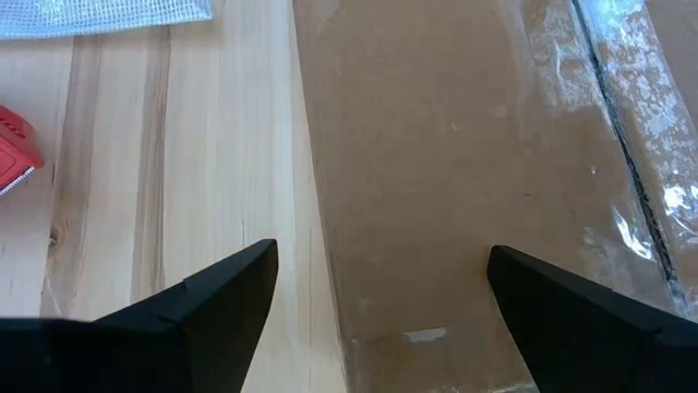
1. Estimate how far the crinkled silvery plastic bag seen at (33,18) sits to the left or right of the gripper tips.
About 205mm to the left, I think.
2. In the direction the gripper is pointing, how far off is the crinkled silvery plastic bag seen at (33,18)?
141mm more.
3. Point the gripper at the crinkled silvery plastic bag seen at (33,18): going by the camera picture, up or down?
It's up.
